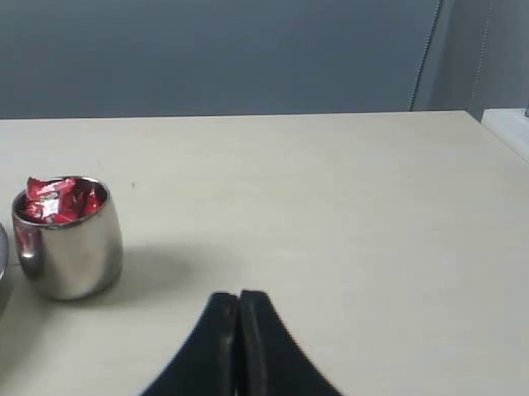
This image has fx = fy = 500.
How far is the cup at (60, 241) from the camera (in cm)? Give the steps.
Actual span ≈ 7.3 cm
Endpoints: (17, 254), (118, 225)
Span in the image = √((118 - 17)² + (254 - 225)²) = 105 px
Distance from the camera = focal length · actual span / span in the image = 500 · 7.3 / 105 = 34.8 cm
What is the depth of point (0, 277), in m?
0.35
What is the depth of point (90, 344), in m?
0.35
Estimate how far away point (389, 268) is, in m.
0.42
